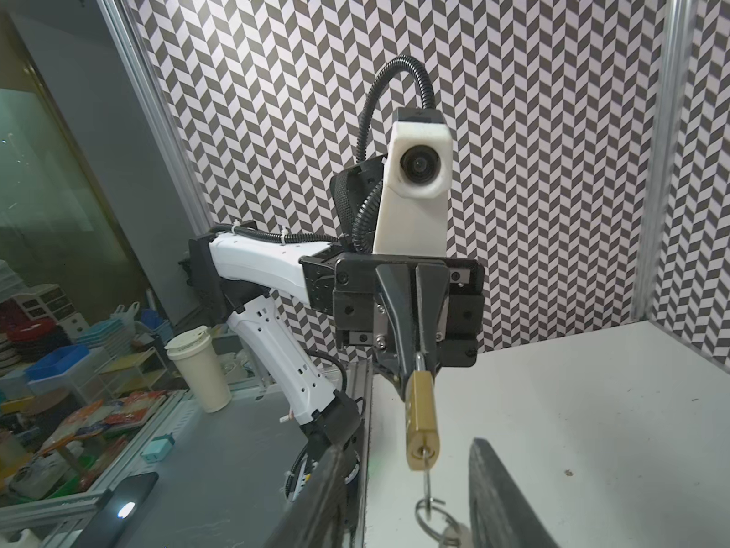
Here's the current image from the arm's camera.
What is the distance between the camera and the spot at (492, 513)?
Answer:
about 6.2 centimetres
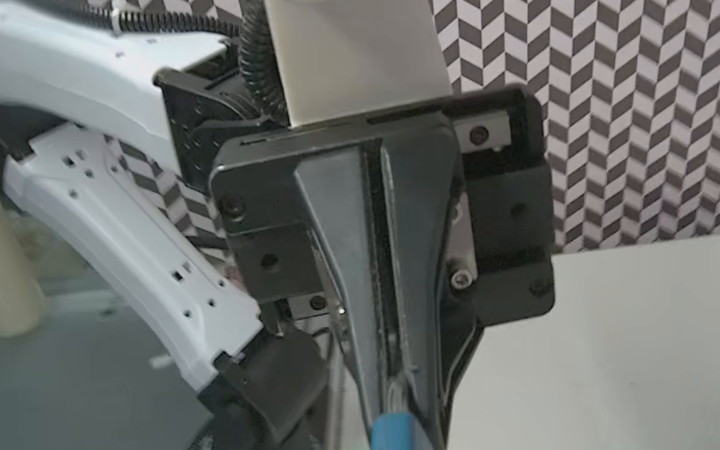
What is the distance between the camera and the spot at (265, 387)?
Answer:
about 43.8 centimetres
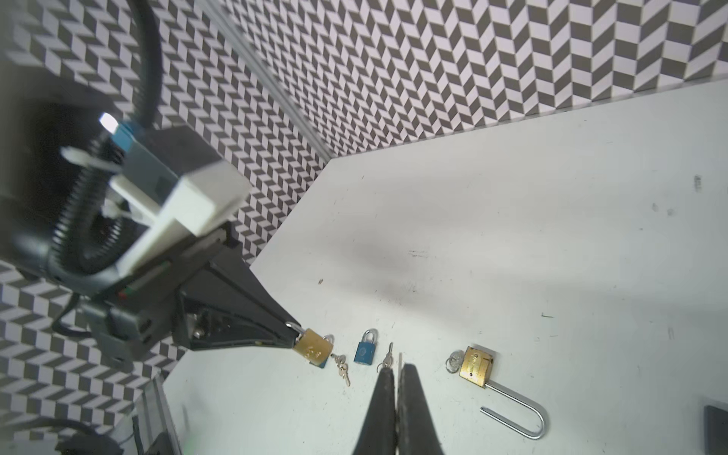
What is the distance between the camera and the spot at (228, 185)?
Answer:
about 13.9 centimetres
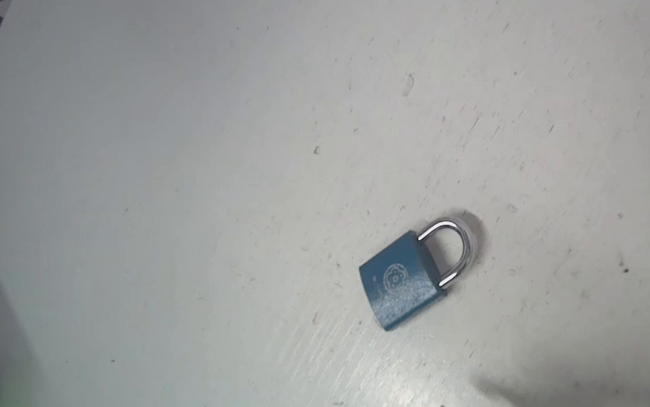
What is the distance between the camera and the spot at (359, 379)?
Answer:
about 13.9 centimetres
